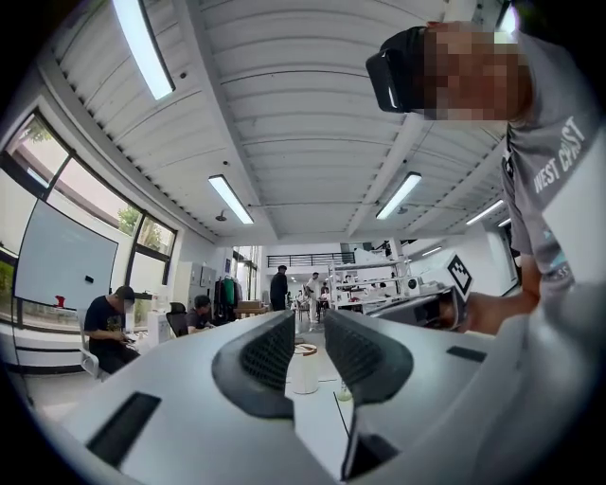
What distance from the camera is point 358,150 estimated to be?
1.592 meters

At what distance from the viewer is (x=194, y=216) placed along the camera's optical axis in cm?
280.2

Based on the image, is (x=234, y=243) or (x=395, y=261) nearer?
(x=395, y=261)

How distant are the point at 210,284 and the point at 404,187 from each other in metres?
4.245

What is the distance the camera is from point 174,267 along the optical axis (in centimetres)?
236.4

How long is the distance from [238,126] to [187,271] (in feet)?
8.855

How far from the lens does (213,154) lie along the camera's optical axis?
1.489m

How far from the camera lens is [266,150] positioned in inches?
61.48

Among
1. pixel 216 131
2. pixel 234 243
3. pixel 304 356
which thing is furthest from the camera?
pixel 234 243

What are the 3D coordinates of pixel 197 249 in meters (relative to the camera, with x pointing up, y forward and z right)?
(-0.191, 3.139, -2.745)

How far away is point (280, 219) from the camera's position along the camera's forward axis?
126.30 inches

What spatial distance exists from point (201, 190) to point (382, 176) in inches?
116.76

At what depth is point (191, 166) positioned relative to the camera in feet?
5.171

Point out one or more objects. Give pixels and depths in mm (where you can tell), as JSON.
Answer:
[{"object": "white cup", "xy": [304, 370], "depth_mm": 506}, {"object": "green bottle", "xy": [342, 390]}]

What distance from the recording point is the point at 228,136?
3.768 feet

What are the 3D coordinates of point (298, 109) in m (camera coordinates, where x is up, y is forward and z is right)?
(1.326, 1.120, -0.064)

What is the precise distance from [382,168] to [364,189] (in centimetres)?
56.6

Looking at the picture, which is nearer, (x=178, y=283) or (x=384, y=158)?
(x=384, y=158)
